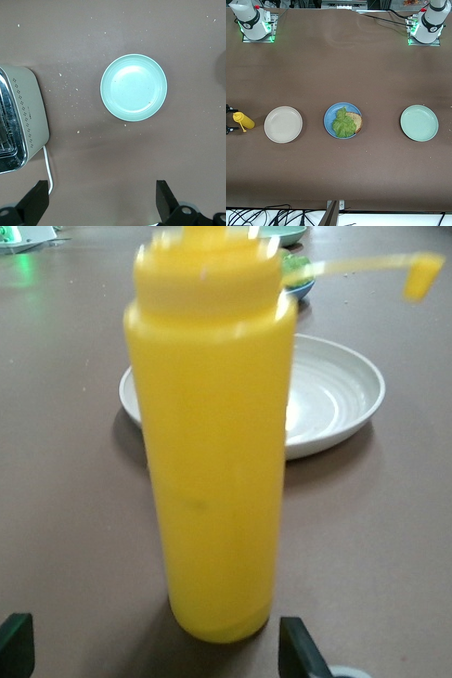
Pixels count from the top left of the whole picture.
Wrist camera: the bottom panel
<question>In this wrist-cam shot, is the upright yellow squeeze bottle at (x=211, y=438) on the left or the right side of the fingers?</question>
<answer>right</answer>
